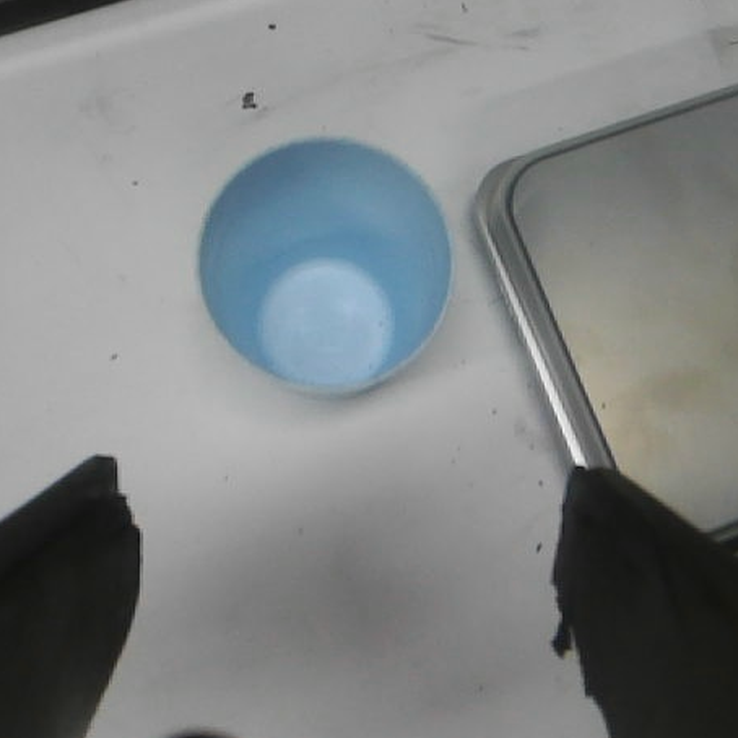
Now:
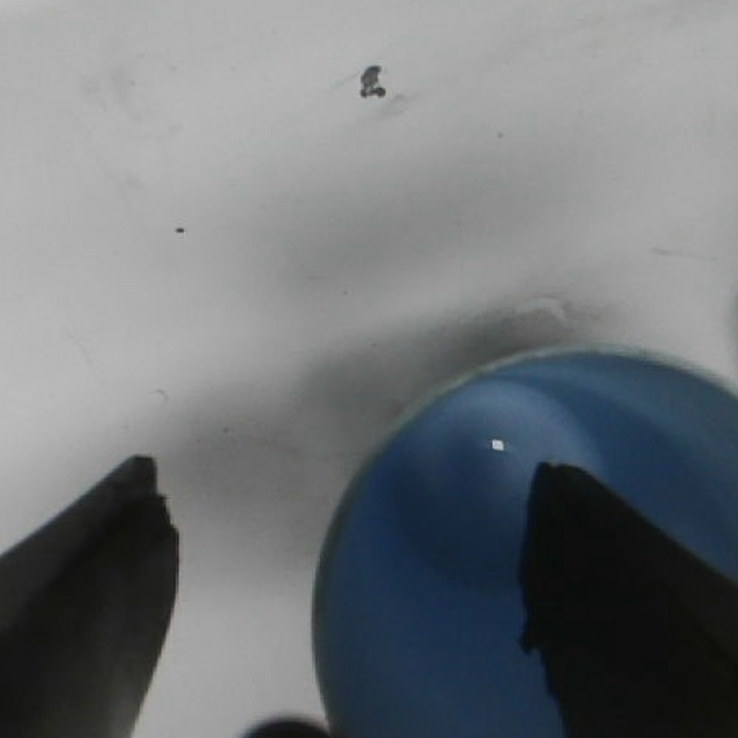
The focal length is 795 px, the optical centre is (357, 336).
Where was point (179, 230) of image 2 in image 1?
[134, 182]
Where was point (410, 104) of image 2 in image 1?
[271, 112]
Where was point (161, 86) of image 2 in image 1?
[125, 106]
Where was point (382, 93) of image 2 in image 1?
[255, 106]
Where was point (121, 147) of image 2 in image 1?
[100, 139]
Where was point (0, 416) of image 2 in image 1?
[20, 295]
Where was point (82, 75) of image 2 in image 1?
[78, 101]
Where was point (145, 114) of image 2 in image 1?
[115, 121]
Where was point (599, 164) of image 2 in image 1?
[383, 140]
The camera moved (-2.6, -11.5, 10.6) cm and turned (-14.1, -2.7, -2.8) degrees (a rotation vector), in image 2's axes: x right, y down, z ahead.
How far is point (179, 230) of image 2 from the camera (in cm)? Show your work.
In image 1: (134, 182)
Lens distortion: small
With the camera's turn undone = (134, 182) rotated by (14.1, 2.7, 2.8) degrees = (170, -43)
Shift in y = -43 - 230 = -273 px
Pixels from centre = -43 - 336 = -379 px
Depth = (focal length · move down - pixels from centre · move ahead) / shift = (795 · (-11.5) - (-379) · 10.6) / (-273) = (-9142.5 - (-4017.4)) / (-273) = -5125.1 / (-273) = 18.8 cm
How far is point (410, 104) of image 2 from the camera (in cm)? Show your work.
In image 1: (271, 112)
Lens distortion: small
With the camera's turn undone = (271, 112) rotated by (14.1, 2.7, 2.8) degrees = (319, -122)
Shift in y = -122 - 104 = -226 px
Pixels from centre = -122 - 336 = -458 px
Depth = (focal length · move down - pixels from centre · move ahead) / shift = (795 · (-11.5) - (-458) · 10.6) / (-226) = (-9142.5 - (-4854.8)) / (-226) = -4287.7 / (-226) = 19.0 cm
